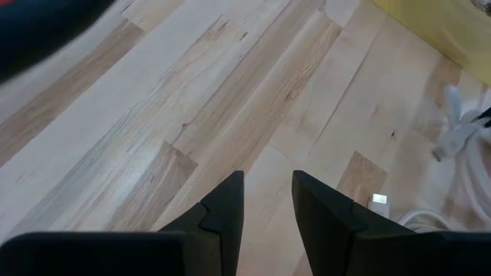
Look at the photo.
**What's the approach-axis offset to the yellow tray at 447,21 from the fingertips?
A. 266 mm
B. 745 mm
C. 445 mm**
A

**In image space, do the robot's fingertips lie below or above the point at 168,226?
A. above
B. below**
A

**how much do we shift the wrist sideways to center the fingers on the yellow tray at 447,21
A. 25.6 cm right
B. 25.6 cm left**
A

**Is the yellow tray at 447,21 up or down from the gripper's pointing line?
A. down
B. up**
B

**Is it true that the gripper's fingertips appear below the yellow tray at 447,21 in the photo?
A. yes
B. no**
A

